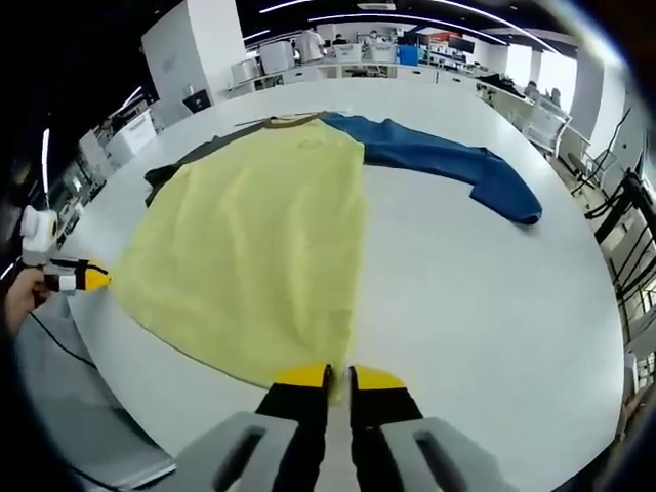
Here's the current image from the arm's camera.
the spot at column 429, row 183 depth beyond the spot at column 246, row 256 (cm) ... 3
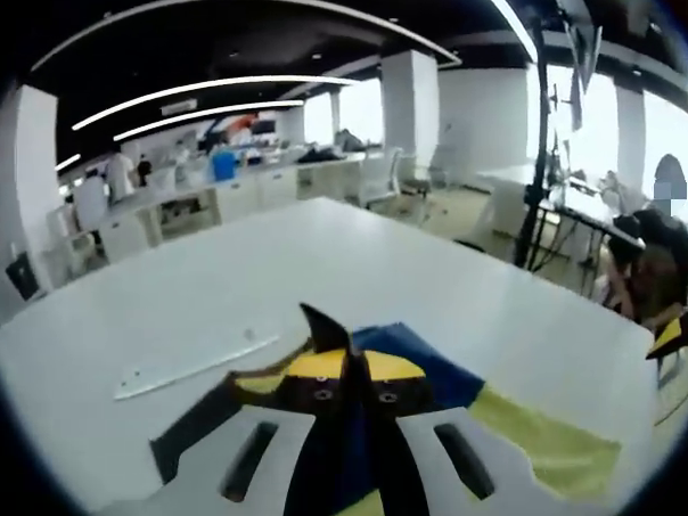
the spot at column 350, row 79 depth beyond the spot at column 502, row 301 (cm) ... 433
